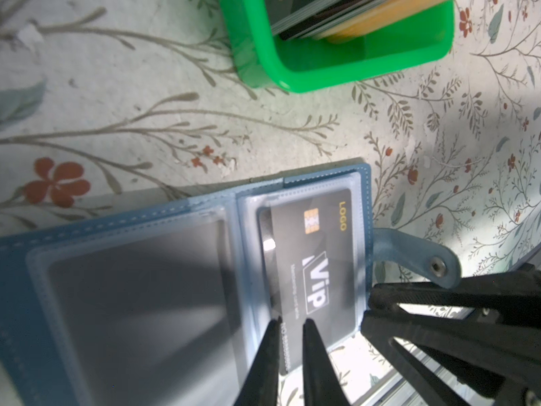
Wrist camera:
Depth check: which is nearer the camera, the opened blue card holder seen at (176, 281) or the dark VIP card seen at (316, 267)? Reply in plain English.
=> The opened blue card holder is closest.
Depth check: which is nearer the camera, point (484, 130) or point (162, 301)? Reply in plain English.
=> Point (162, 301) is closest.
Depth check: which is nearer the camera, point (27, 353) or point (419, 384)? Reply in plain English.
=> Point (27, 353) is closest.
